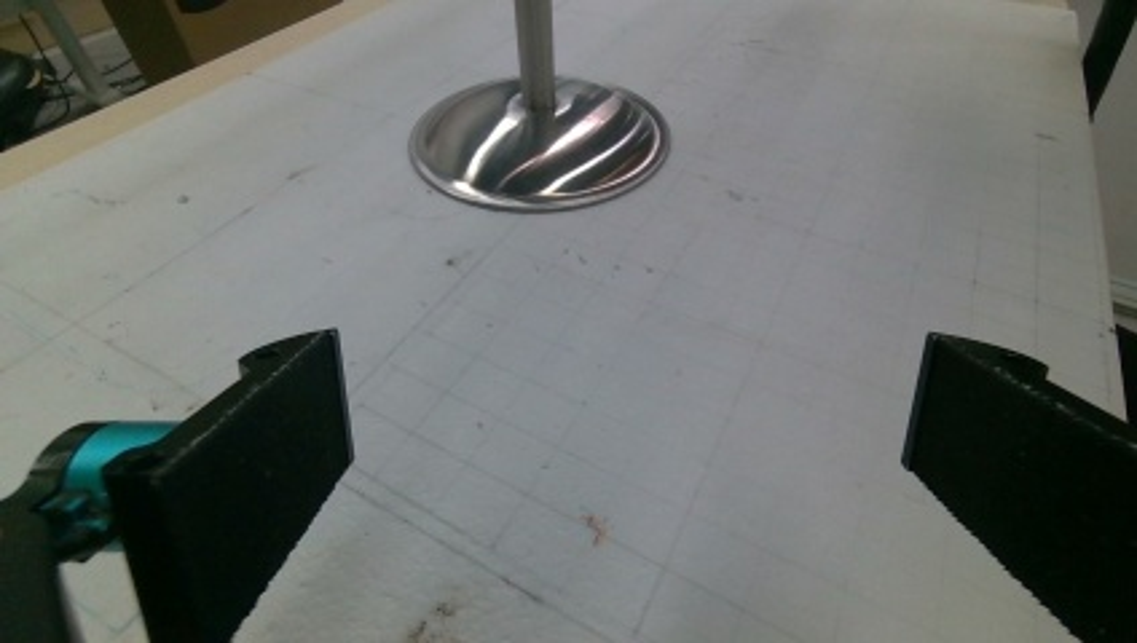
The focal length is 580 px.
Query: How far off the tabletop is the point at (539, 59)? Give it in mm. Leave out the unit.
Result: 45
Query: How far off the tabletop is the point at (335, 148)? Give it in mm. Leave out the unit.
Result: 0
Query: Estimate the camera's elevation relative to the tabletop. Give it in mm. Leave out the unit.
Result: 174
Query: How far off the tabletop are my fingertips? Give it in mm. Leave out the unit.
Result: 86
